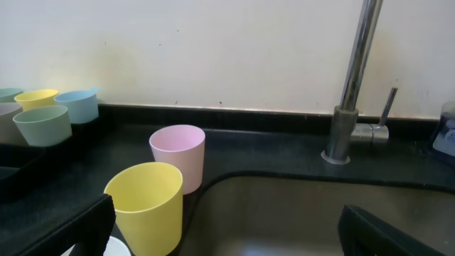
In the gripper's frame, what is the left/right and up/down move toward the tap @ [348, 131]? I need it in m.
right by 0.194 meters, down by 0.105 meters
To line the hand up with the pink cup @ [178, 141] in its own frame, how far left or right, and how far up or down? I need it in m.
left by 0.078 meters, down by 0.107 meters
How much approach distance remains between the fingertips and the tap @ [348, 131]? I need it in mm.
265 millimeters
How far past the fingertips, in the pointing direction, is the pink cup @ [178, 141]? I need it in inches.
9.2 inches
